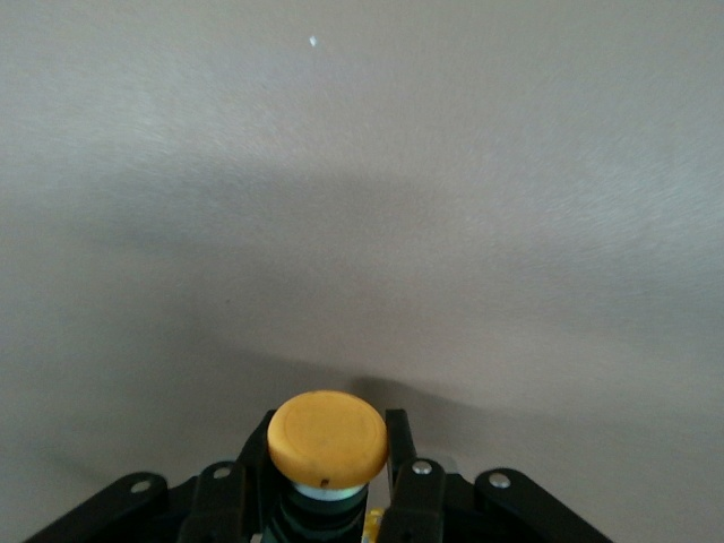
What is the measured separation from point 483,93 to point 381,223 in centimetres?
5.8

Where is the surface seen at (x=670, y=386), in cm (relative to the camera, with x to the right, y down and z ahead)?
(11.4, 4.2, 16.1)

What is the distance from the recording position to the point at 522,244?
0.527 ft

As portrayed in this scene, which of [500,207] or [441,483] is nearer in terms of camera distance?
[441,483]

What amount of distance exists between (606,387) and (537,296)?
44 millimetres

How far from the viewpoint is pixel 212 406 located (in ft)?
0.602

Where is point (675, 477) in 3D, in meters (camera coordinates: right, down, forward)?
(0.119, 0.078, 0.166)

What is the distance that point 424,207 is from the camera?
0.524 ft

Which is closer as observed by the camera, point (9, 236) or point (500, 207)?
point (500, 207)

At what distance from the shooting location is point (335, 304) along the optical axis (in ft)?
0.567

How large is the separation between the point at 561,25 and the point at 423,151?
6.0cm

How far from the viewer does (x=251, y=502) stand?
0.116 m

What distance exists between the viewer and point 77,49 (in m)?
0.166

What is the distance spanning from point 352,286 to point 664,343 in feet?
0.385

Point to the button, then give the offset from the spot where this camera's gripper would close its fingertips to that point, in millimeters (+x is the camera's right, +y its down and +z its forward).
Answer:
(329, 440), offset (0, -10, -34)

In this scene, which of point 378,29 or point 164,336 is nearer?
point 378,29

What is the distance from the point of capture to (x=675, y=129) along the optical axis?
14.8 centimetres

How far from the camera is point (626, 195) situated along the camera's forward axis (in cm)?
15.3
